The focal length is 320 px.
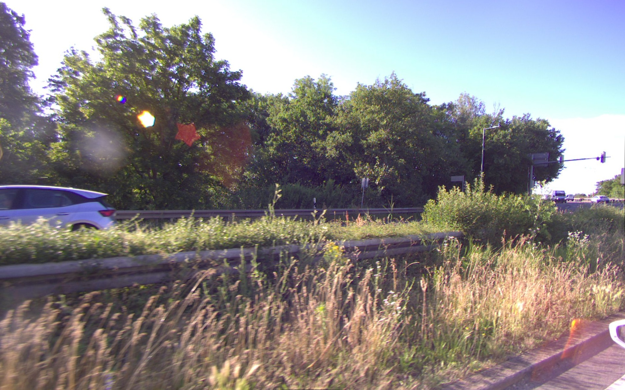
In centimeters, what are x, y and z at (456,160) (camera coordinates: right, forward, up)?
(1397, 3151, 351)

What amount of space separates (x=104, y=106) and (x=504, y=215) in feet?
48.6

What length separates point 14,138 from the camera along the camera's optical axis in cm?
1503

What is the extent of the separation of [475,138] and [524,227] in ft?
123

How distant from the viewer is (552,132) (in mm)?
51799

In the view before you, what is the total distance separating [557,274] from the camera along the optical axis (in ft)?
16.7

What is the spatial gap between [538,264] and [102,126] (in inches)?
638

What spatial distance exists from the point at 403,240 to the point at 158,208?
20.9 ft

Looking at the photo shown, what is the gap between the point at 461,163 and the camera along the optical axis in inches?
1235

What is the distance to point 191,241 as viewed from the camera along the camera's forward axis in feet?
11.6

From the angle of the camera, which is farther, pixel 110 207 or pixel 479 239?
pixel 110 207

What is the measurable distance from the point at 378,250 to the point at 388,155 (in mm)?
20436

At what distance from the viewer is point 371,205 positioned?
20024 mm

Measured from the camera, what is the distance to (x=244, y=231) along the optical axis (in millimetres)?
3844

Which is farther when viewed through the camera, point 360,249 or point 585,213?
point 585,213

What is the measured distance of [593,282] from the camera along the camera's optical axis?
186 inches

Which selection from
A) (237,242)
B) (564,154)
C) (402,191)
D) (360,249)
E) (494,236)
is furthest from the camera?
(564,154)

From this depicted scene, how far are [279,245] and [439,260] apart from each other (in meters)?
2.44

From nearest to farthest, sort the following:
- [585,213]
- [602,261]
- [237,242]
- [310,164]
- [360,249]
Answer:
[237,242]
[360,249]
[602,261]
[585,213]
[310,164]

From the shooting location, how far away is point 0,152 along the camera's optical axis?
13718mm

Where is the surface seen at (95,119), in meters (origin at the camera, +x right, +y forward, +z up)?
(-8.98, 13.10, 3.08)

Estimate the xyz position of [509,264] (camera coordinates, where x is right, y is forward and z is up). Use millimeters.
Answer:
(3159, 5188, -1041)

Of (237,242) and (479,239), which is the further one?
(479,239)
